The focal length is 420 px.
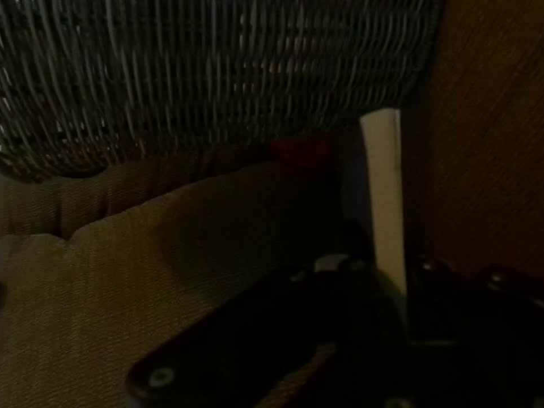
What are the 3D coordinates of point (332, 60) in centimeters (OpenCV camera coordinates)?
(3.9, -9.2, 26.6)

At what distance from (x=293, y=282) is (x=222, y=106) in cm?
16.8

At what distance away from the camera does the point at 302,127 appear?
12.03 inches

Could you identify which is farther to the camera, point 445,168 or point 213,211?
point 213,211

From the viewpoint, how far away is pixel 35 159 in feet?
0.832

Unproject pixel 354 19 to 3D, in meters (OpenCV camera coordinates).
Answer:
(0.051, -0.114, 0.255)

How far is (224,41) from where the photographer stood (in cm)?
23.4

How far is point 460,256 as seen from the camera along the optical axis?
26.5cm

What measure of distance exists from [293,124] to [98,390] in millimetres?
238

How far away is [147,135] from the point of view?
0.844 ft

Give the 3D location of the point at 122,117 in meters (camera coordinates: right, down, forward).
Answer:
(-0.085, -0.049, 0.243)

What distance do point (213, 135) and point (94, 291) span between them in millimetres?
203

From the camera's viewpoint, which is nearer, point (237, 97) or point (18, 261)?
point (237, 97)

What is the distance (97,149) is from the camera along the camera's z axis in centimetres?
25.9

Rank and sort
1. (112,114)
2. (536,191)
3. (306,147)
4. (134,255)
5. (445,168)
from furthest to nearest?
(306,147) > (134,255) > (445,168) > (112,114) > (536,191)

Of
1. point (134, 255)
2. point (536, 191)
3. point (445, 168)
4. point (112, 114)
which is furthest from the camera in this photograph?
point (134, 255)

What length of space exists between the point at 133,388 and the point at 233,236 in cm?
31.3

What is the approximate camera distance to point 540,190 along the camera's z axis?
206mm

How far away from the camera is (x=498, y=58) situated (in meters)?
0.225

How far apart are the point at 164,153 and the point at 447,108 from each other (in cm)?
18.9

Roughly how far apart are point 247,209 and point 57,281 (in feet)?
0.644

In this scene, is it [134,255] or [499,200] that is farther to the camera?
[134,255]

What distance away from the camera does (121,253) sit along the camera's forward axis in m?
0.411
